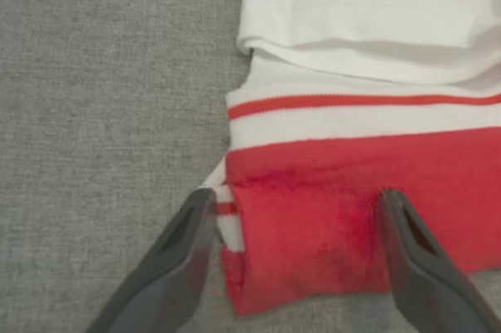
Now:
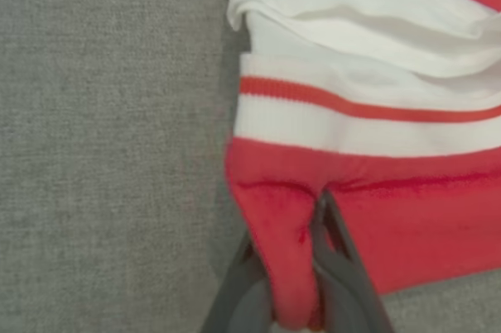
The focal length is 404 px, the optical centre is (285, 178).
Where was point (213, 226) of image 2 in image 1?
hidden
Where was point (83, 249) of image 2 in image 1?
[31, 313]
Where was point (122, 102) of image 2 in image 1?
[107, 139]
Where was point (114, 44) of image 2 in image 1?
[109, 74]
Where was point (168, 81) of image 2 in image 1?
[164, 117]
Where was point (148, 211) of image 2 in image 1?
[118, 271]
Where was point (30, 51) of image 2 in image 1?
[14, 77]
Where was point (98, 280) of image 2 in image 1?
out of view
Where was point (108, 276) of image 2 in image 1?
out of view
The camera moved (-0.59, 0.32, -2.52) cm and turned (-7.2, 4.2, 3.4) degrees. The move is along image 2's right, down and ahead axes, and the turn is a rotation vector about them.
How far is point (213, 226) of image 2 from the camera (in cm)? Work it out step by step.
Same point in image 1: hidden, so can't triangulate
Depth by eye: about 12.9 cm
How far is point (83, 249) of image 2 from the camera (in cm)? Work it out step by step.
Same point in image 1: (31, 313)
Lens distortion: too large to triangulate
Depth by eye: about 11.9 cm
